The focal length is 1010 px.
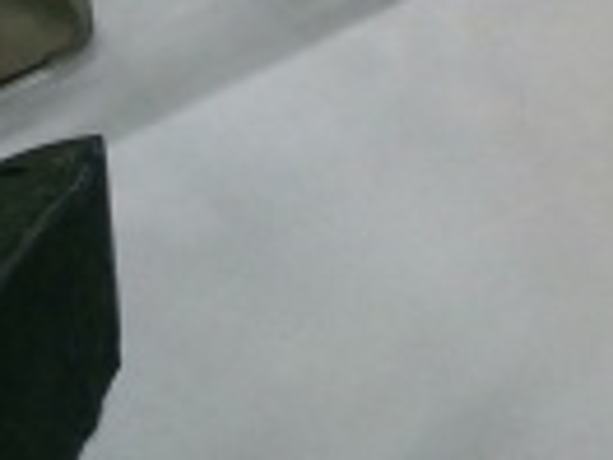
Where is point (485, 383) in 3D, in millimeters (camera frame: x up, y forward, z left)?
(-26, 173, -31)

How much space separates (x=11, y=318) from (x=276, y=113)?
0.136 meters

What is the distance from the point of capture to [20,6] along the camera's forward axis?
197mm

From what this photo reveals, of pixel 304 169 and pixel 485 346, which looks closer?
pixel 485 346

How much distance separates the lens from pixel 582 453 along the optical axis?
0.543 feet

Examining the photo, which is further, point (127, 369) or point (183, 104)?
point (183, 104)

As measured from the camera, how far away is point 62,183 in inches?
3.48

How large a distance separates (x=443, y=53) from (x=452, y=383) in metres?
0.081

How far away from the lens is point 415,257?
188 millimetres

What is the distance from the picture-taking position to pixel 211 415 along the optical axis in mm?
169

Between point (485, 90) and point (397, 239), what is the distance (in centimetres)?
4.6

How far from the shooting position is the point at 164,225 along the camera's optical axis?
19.1 centimetres

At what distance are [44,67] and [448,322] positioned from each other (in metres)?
0.101

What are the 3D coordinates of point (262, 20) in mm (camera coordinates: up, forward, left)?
(47, 226, 10)

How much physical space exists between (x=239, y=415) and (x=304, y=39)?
9.1 centimetres

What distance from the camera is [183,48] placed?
220 millimetres

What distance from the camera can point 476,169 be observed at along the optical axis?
201 millimetres

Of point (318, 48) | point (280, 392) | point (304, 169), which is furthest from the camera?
point (318, 48)

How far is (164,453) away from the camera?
0.164 metres

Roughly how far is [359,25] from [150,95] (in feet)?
0.165

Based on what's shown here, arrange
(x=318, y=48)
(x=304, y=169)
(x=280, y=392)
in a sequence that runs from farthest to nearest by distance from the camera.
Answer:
(x=318, y=48)
(x=304, y=169)
(x=280, y=392)

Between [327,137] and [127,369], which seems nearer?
[127,369]

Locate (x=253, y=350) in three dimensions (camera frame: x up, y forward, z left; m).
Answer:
(-0.020, 0.176, 0.009)
